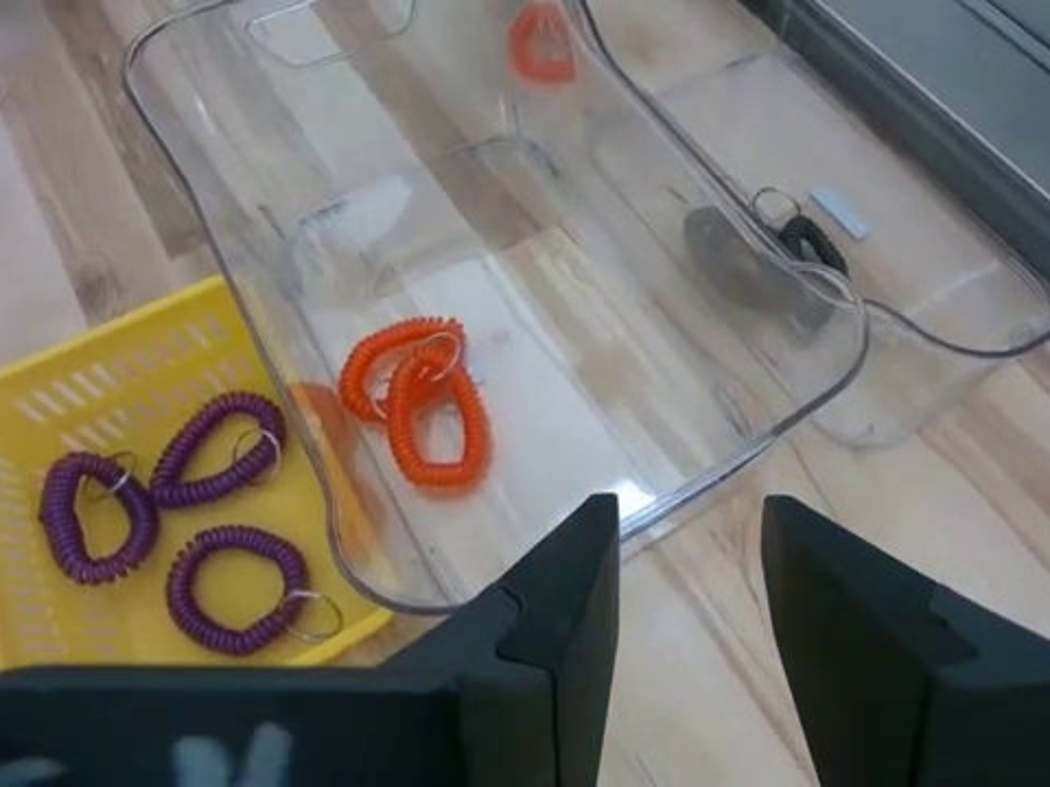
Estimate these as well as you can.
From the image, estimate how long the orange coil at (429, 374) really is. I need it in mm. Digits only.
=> 66
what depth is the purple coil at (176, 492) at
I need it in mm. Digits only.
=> 282
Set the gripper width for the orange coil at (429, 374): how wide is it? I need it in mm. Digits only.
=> 40
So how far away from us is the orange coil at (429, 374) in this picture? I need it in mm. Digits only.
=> 310
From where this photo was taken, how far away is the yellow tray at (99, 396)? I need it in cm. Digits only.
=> 27.4
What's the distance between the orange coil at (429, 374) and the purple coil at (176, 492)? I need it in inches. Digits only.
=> 4.3
